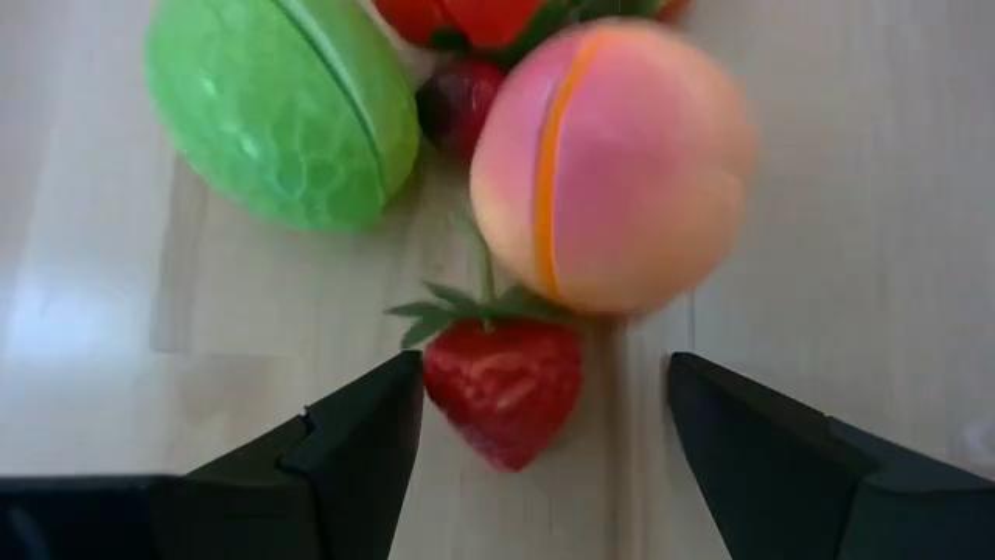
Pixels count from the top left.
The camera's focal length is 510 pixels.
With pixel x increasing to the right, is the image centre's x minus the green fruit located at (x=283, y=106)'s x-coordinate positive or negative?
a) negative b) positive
b)
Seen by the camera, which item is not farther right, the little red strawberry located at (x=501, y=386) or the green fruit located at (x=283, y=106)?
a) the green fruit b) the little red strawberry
a)
